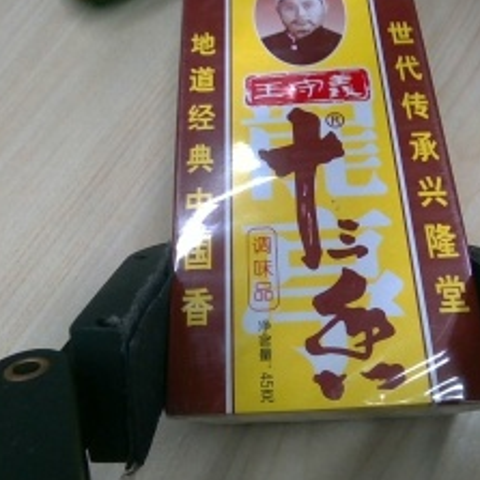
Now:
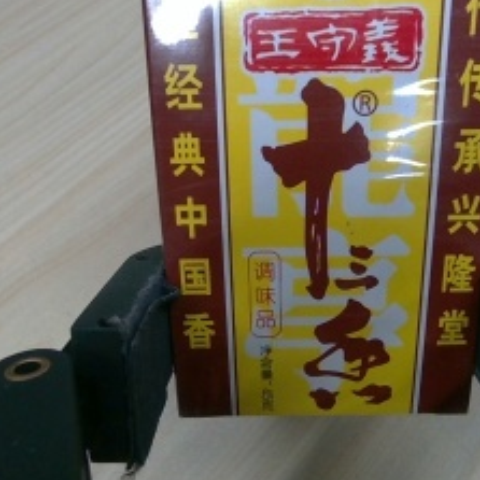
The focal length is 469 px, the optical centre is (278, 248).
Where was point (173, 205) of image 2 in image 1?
moved
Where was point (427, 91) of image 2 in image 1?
moved
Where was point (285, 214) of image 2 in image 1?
moved
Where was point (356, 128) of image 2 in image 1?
moved
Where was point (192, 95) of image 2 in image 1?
moved
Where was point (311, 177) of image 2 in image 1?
moved
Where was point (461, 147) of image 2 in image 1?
moved
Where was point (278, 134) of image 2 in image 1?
moved
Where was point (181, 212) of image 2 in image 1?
moved
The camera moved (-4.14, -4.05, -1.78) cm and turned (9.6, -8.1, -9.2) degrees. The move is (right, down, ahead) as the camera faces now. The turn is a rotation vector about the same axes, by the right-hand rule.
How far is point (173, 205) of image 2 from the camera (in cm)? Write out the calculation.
Same point in image 1: it moved, so can't triangulate
Depth ≈ 8.1 cm
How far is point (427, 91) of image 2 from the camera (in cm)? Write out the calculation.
Same point in image 1: it moved, so can't triangulate
Depth ≈ 7.4 cm
